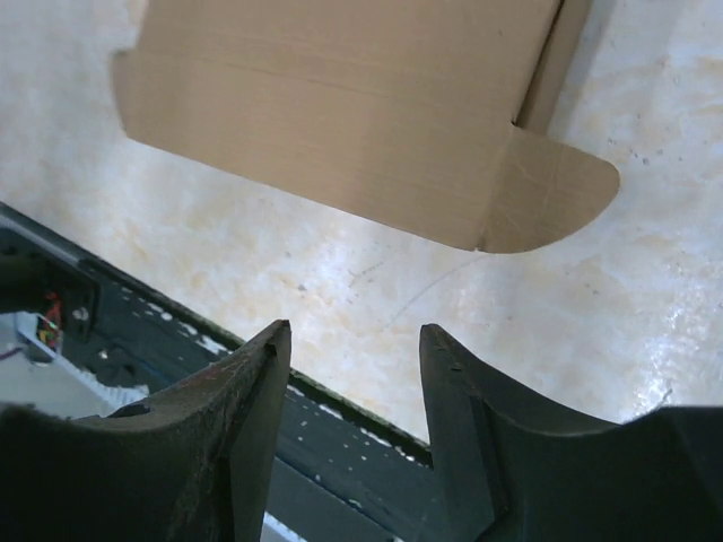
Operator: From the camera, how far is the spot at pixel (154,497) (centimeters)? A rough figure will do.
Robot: 6
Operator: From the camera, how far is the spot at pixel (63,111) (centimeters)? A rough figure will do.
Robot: 47
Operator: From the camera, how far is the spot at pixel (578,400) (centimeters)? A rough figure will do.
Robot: 26
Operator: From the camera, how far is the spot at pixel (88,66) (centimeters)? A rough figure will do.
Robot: 44
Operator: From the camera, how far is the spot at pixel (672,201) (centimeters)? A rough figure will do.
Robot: 23
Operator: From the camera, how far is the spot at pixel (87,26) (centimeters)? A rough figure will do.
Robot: 44
